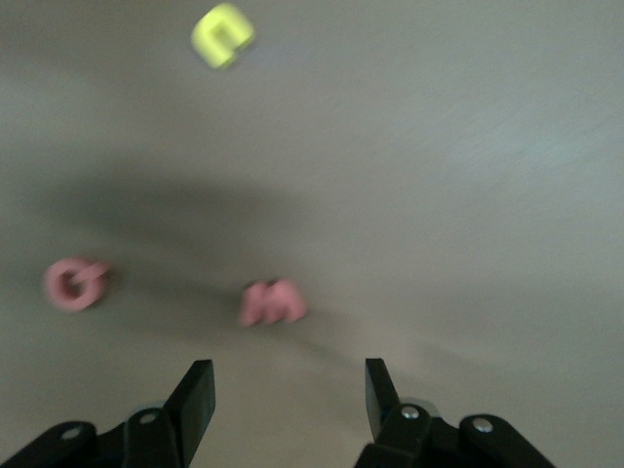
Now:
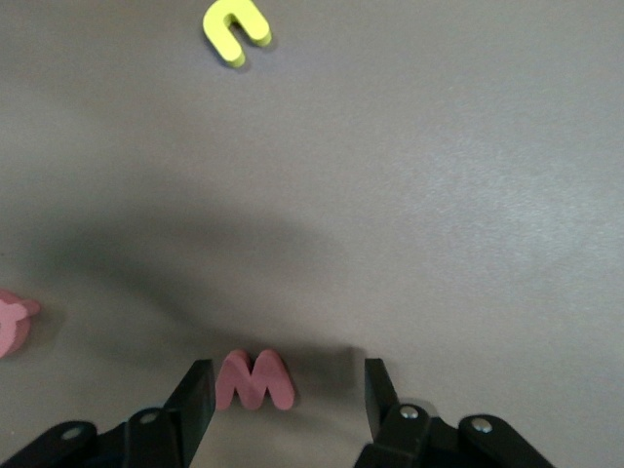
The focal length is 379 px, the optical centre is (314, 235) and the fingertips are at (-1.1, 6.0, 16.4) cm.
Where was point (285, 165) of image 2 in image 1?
[267, 143]
